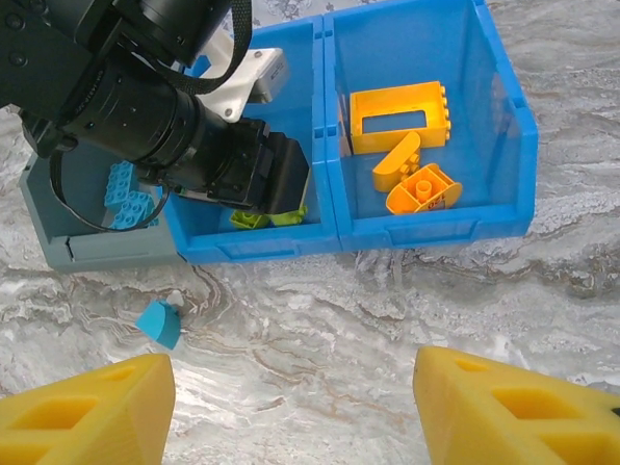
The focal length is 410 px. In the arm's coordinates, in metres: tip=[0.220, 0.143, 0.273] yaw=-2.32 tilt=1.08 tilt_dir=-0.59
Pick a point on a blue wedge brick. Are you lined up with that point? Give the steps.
Blue wedge brick: pixel (159, 324)
Where the gripper would land if lowered straight down: (390, 457)
Gap right in the picture ~ -0.189 m
Gap up in the picture ~ 0.109 m
Picture right, in the arm's axes = (cos(yaw), sin(yaw)) = (cos(-2.32), sin(-2.32)) = (-0.681, -0.732)
Picture up, in the arm's axes = (-sin(yaw), cos(yaw)) = (0.732, -0.681)
Move = gap right * picture right + gap up * picture up = -0.189 * (-0.681, -0.732) + 0.109 * (0.732, -0.681) = (0.208, 0.064) m
New position = tip + move = (0.220, 0.143) + (0.208, 0.064) = (0.428, 0.207) m
Length of the move = sqrt(0.208**2 + 0.064**2) = 0.218 m
Lined up (within 0.02 m)? 0.218 >= 0.02, so no
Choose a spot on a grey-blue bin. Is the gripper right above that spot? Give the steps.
Grey-blue bin: pixel (57, 241)
Where the gripper would land if lowered straight down: (390, 457)
Gap right in the picture ~ -0.301 m
Gap up in the picture ~ 0.194 m
Picture right, in the arm's axes = (cos(yaw), sin(yaw)) = (cos(-2.32), sin(-2.32)) = (-0.681, -0.732)
Picture up, in the arm's axes = (-sin(yaw), cos(yaw)) = (0.732, -0.681)
Move = gap right * picture right + gap up * picture up = -0.301 * (-0.681, -0.732) + 0.194 * (0.732, -0.681) = (0.347, 0.088) m
New position = tip + move = (0.220, 0.143) + (0.347, 0.088) = (0.567, 0.231) m
Length of the move = sqrt(0.347**2 + 0.088**2) = 0.358 m
Lined up (within 0.02 m)? 0.358 >= 0.02, so no
